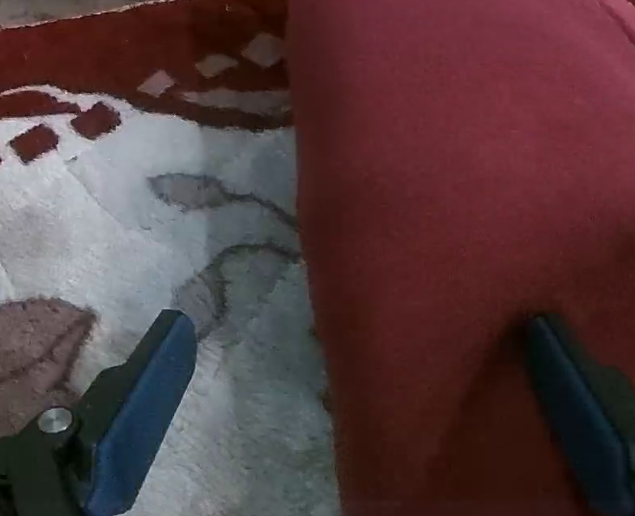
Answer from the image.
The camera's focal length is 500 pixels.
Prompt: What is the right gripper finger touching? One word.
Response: fabric

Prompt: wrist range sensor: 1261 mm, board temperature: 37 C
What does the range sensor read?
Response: 1261 mm

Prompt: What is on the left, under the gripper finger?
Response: a patterned rug

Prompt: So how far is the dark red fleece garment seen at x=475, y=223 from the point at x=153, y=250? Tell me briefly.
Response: About 10.7 cm, straight-line.

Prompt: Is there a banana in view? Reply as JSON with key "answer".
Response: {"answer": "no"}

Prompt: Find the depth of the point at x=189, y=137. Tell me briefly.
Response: Depth: 19.8 cm.

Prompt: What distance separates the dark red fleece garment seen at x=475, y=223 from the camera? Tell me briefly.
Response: 11.5 cm.

